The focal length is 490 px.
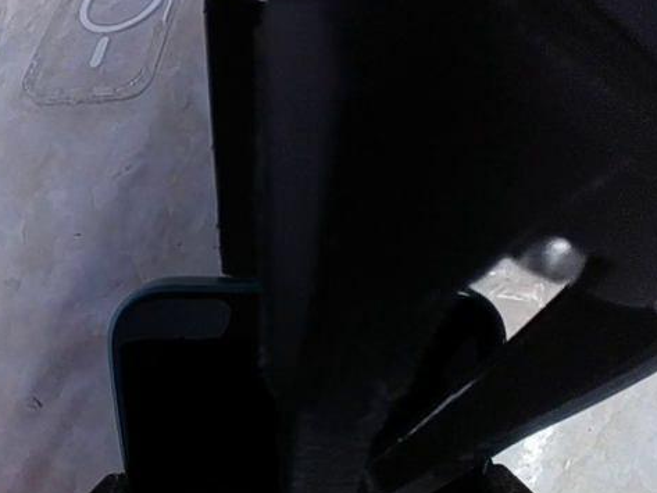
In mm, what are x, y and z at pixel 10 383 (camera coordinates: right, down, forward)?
(-134, 58, 171)

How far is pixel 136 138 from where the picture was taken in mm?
208

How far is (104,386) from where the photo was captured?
6.74 inches

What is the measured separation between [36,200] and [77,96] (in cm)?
5.9

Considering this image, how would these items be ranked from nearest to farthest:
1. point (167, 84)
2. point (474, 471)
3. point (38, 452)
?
point (474, 471), point (38, 452), point (167, 84)

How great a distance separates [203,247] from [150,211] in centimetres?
3.0

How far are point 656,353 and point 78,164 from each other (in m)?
0.225

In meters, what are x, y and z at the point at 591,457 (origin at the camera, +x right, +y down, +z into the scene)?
(0.101, 0.079, 0.157)

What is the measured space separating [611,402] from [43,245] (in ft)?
0.808

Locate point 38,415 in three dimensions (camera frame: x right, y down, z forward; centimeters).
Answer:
(-11.7, 6.9, 16.7)

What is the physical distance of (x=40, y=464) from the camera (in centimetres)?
16.0

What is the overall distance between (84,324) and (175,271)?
4.5 centimetres

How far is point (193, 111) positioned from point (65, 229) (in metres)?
0.078

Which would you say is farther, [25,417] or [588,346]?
[25,417]

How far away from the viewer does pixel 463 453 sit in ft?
0.206

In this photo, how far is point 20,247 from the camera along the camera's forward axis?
19.2 cm

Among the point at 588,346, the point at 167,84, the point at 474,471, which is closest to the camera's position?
the point at 588,346

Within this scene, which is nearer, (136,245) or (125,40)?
(136,245)

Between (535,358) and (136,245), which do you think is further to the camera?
(136,245)

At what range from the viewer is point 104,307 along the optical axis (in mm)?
182

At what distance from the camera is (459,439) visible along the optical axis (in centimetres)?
6.3

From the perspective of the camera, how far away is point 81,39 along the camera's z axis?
0.763 ft

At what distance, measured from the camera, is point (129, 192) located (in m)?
0.199
